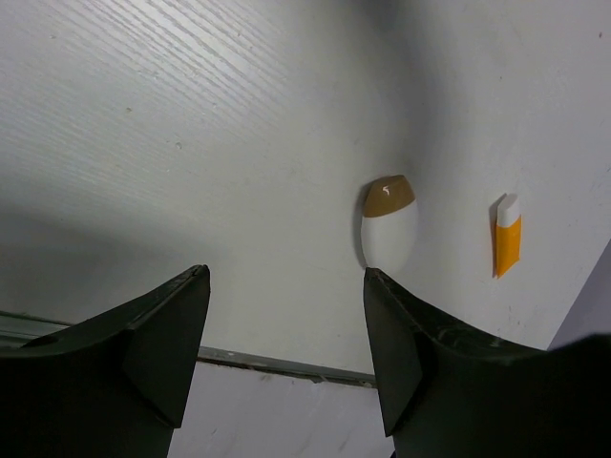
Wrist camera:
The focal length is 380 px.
> How far is the orange white-capped tube at <508, 243> from me, looking through this camera?
approximately 45.7cm
> Out of the spot at pixel <411, 57> and the spot at pixel <22, 150>, which one is the farther away?
the spot at pixel <411, 57>
> What distance is the spot at pixel <285, 140> from the camera at?
approximately 27.3cm
> The spot at pixel <77, 219> and the spot at pixel <577, 322>: which one is nearer to the camera?
the spot at pixel <77, 219>
> Order the spot at pixel <248, 260> and the spot at pixel <564, 28> by distance to the camera: which is closest?
the spot at pixel <248, 260>
> distance the orange white-capped tube at <508, 243> and the spot at pixel <577, 322>
approximately 41.7cm
